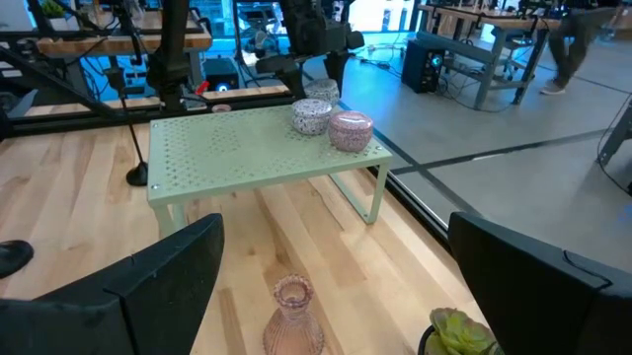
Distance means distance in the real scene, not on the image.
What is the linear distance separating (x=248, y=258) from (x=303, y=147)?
0.587ft

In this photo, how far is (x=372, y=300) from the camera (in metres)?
0.41

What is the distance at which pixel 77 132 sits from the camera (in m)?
0.76

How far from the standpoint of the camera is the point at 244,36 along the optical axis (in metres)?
3.56

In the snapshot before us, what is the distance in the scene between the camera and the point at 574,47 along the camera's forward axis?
3135mm

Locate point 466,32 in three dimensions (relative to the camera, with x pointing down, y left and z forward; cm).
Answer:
(-147.8, -156.7, 325.5)

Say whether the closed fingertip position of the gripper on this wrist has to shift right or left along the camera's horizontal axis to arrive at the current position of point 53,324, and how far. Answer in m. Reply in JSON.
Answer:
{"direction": "left", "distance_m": 0.047}

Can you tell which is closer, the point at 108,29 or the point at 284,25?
the point at 284,25

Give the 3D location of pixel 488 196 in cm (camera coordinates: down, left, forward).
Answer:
(13.0, -110.0, 200.7)

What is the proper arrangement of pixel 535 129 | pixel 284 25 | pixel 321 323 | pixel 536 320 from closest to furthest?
1. pixel 536 320
2. pixel 321 323
3. pixel 284 25
4. pixel 535 129

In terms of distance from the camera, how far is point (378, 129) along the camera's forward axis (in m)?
2.74

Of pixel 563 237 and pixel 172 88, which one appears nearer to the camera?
pixel 172 88

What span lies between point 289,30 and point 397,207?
0.34 metres

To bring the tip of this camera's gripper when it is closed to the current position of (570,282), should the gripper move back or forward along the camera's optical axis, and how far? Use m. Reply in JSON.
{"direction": "back", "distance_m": 0.046}

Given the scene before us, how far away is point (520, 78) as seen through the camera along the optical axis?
324.6 centimetres

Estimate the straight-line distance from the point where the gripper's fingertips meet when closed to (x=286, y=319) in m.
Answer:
0.25

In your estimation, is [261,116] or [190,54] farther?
[190,54]

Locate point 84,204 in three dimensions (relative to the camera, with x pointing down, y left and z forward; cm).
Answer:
(4.9, 39.2, 54.2)

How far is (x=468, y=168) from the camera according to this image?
89.99 inches

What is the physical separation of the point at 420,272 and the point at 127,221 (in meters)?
0.46

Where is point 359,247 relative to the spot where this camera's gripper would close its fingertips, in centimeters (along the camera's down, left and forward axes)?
(8.9, -6.0, 37.8)

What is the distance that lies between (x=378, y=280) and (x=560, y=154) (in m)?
2.78

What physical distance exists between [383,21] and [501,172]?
3332 millimetres

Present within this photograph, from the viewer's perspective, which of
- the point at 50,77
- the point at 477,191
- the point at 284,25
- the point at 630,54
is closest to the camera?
the point at 284,25

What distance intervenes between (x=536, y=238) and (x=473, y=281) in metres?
2.02

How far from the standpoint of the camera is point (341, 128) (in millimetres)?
438

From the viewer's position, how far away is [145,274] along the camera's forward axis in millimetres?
65
